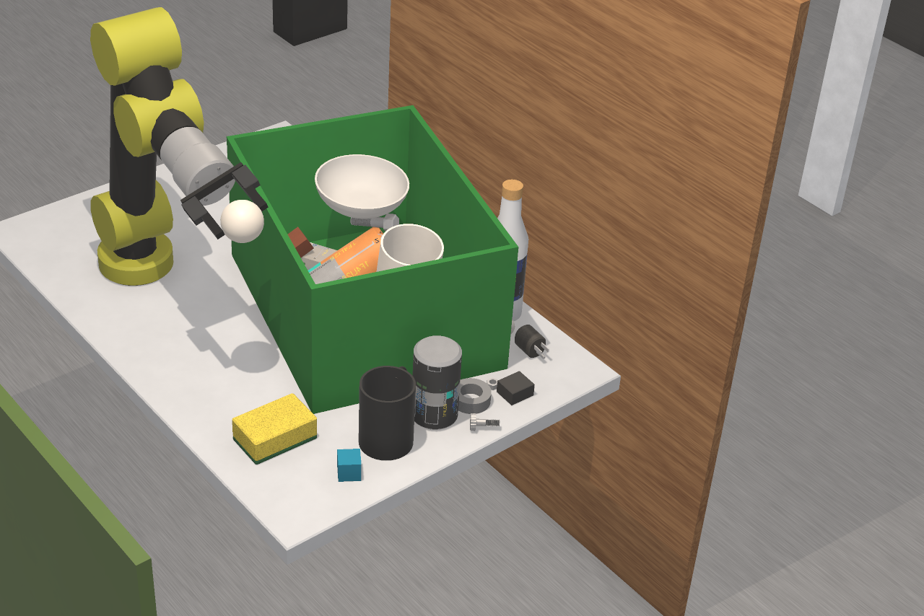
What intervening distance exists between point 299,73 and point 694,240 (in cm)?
216.9

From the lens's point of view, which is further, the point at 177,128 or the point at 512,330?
the point at 512,330

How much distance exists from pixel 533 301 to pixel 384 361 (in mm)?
690

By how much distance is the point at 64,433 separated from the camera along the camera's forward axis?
3197 mm

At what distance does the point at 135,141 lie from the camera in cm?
218.5

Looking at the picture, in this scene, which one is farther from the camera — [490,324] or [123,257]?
[123,257]

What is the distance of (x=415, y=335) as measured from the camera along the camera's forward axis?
221.0 centimetres

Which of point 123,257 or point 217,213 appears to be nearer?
point 123,257

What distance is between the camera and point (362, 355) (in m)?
2.193

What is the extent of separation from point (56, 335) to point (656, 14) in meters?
1.678

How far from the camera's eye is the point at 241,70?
438.5cm

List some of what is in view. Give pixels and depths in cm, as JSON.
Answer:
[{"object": "charger", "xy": [530, 341], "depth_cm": 232.3}]

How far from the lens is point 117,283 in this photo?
7.973 ft

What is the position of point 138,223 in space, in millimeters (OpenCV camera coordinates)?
(-485, -126, 2380)

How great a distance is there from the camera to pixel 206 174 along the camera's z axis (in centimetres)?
210.7

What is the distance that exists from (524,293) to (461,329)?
2.122ft

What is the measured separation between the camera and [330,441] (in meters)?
2.180

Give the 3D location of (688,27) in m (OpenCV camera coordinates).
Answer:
(0.328, -0.406, 2.296)
